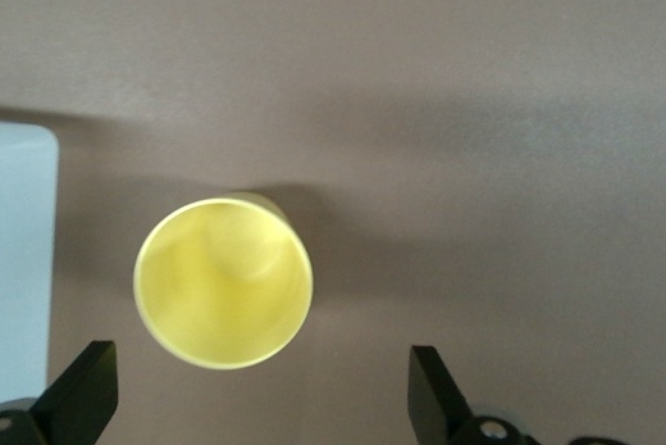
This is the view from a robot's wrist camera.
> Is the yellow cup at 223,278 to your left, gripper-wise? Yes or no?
Yes.
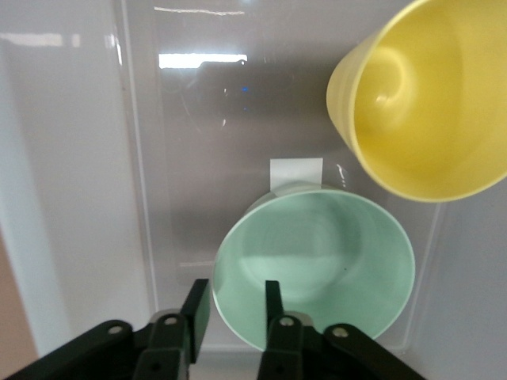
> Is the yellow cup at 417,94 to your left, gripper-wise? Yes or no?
No.
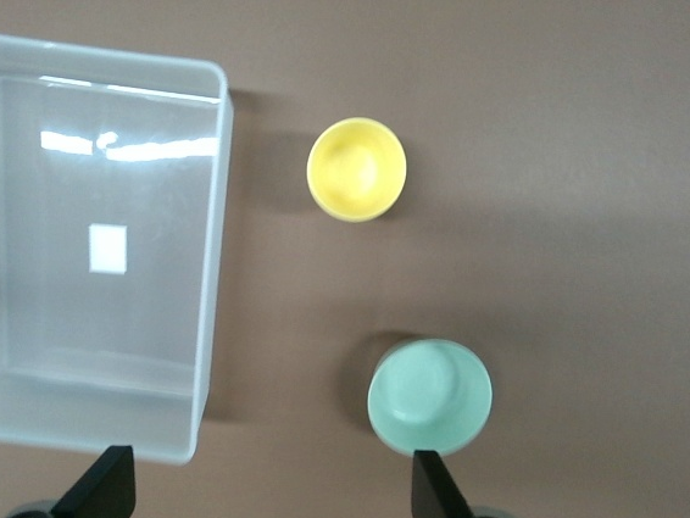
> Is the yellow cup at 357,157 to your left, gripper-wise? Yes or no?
No.
